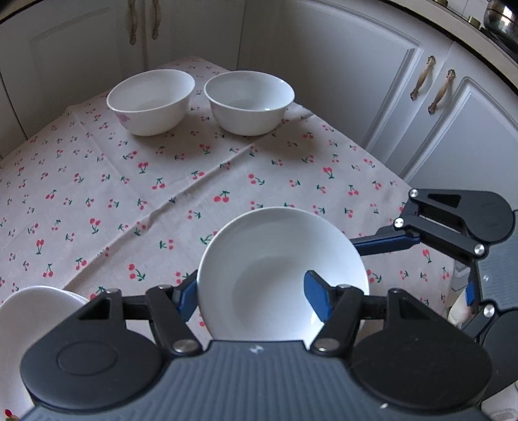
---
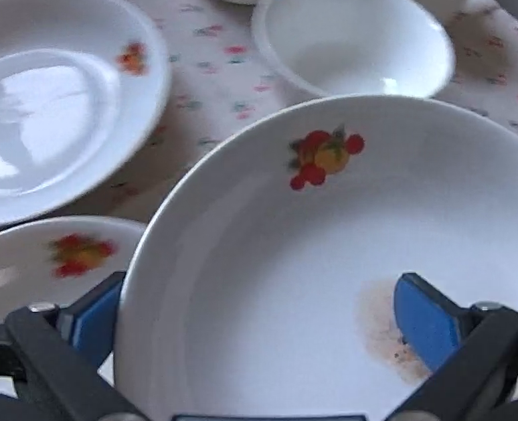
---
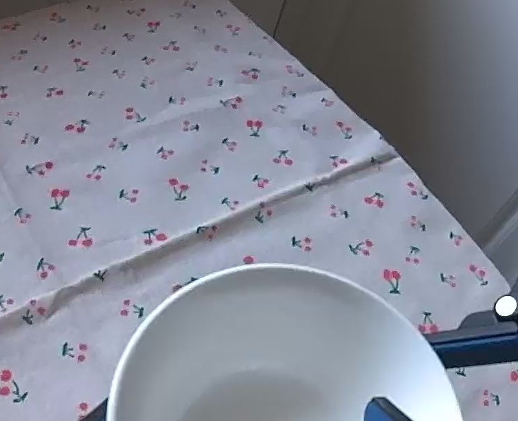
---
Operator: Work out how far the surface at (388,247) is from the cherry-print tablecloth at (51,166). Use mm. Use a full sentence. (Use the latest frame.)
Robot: Taking depth into account, the surface at (388,247) and the cherry-print tablecloth at (51,166) are 227 mm apart.
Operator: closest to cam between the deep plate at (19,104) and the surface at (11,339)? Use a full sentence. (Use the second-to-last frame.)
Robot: Between the deep plate at (19,104) and the surface at (11,339), the lens is nearest to the surface at (11,339).
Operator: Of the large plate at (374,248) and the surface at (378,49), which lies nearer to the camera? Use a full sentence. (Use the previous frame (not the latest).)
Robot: Of the large plate at (374,248) and the surface at (378,49), the lower depth value goes to the large plate at (374,248).
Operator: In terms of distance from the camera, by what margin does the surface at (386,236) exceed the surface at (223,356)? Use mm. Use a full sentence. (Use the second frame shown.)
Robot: Seen from the camera, the surface at (386,236) lies further off than the surface at (223,356) by about 25 mm.
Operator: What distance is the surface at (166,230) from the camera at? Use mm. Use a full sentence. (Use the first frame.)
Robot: The image puts the surface at (166,230) at a depth of 206 mm.
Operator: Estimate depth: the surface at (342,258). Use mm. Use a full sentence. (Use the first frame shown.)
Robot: Seen from the camera, the surface at (342,258) lies at a depth of 159 mm.
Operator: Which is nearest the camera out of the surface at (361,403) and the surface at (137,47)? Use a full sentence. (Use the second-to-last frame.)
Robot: Of the surface at (361,403) and the surface at (137,47), the lower depth value goes to the surface at (361,403).
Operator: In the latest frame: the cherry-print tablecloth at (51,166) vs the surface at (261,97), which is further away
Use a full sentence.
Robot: Of the cherry-print tablecloth at (51,166) and the surface at (261,97), the one with the larger depth is the surface at (261,97).
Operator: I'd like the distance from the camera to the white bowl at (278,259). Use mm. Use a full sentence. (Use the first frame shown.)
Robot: The distance from the camera to the white bowl at (278,259) is 170 mm.
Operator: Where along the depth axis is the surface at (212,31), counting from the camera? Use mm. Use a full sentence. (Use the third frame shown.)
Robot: The surface at (212,31) sits 455 mm from the camera.
